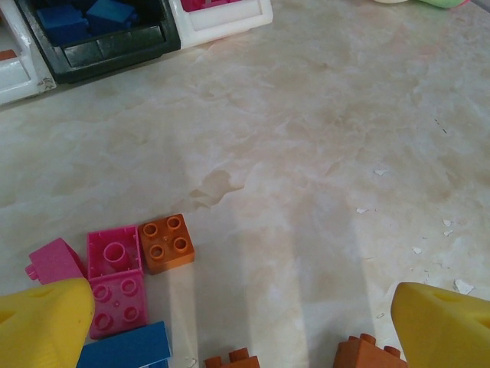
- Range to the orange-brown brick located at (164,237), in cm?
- 20.4 cm
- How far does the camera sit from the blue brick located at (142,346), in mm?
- 160 mm
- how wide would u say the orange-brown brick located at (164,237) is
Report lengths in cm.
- 3.1 cm
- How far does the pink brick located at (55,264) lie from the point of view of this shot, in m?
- 0.175 m
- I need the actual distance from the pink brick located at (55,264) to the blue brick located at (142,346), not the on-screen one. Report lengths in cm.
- 7.1 cm
